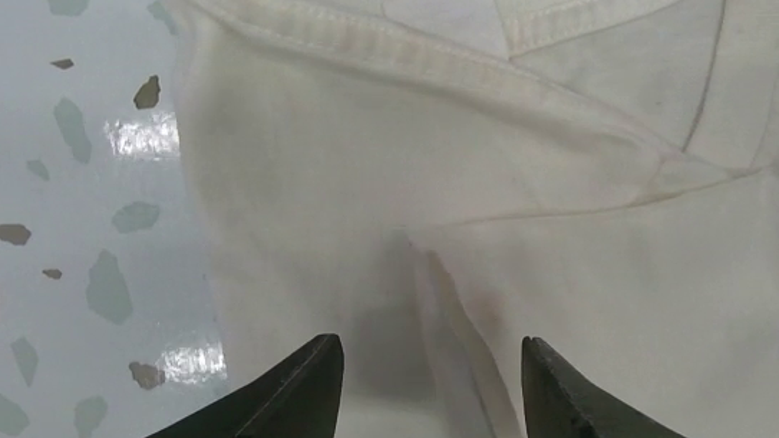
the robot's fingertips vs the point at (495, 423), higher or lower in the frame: Higher.
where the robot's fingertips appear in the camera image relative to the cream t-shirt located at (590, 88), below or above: Below.
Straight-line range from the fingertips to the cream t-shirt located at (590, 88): 3.5 in.
